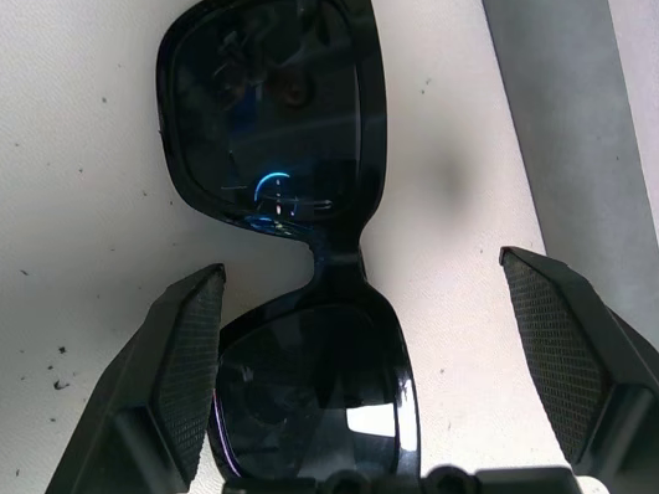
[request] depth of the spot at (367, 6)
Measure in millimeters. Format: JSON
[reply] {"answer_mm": 113}
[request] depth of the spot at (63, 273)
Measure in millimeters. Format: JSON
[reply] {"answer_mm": 113}
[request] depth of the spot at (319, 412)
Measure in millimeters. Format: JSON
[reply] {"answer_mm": 107}
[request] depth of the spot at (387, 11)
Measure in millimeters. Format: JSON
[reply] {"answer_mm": 139}
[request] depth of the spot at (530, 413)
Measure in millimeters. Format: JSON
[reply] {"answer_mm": 164}
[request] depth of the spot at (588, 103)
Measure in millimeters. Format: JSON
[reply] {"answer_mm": 136}
